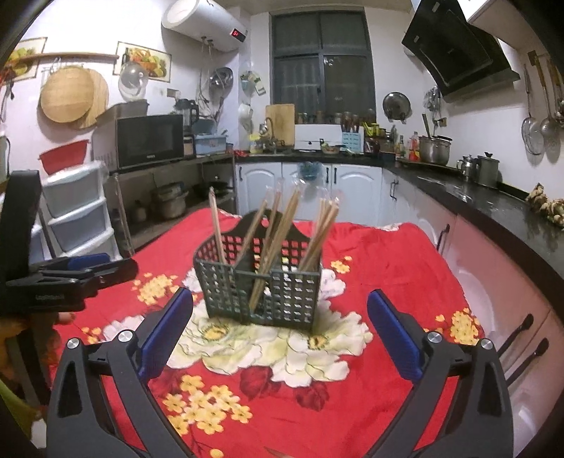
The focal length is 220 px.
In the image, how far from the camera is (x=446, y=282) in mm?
340

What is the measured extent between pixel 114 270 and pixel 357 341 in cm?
29.1

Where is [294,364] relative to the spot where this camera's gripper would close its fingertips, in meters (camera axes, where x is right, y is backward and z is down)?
(0.016, -0.108, 0.133)

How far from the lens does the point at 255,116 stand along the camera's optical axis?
2.137 metres

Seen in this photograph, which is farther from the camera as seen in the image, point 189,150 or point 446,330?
point 189,150

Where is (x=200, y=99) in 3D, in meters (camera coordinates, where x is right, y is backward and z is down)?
(-0.766, -1.684, -1.258)

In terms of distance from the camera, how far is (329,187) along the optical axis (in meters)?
1.683

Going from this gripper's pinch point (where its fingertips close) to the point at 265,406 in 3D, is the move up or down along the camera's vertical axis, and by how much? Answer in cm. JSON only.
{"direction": "down", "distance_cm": 15.9}

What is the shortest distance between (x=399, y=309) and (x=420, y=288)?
8.4 centimetres

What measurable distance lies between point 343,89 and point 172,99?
170.7cm

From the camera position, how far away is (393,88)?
1.610 m

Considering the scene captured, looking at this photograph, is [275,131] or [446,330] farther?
[275,131]

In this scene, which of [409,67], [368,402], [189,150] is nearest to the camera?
[368,402]

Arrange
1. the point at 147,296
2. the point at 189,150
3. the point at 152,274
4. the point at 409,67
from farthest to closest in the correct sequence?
the point at 409,67, the point at 189,150, the point at 152,274, the point at 147,296

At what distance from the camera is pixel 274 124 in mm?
2093

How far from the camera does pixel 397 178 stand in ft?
3.616

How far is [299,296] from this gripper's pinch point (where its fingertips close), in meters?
0.157

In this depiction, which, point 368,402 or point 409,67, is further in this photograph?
point 409,67

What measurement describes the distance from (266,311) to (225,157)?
1585 mm

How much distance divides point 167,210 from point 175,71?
1.239m

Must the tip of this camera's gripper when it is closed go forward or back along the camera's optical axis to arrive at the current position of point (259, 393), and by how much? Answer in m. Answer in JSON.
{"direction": "forward", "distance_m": 0.069}

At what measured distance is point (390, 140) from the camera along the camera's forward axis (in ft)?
5.796

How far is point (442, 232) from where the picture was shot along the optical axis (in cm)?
47.7

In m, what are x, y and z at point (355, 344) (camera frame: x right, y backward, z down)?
(0.100, -0.250, 0.152)

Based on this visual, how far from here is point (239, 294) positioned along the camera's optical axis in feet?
0.962

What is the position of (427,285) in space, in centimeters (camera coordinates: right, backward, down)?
(28.9, -34.4, 10.6)

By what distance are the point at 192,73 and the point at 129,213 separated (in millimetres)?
1380
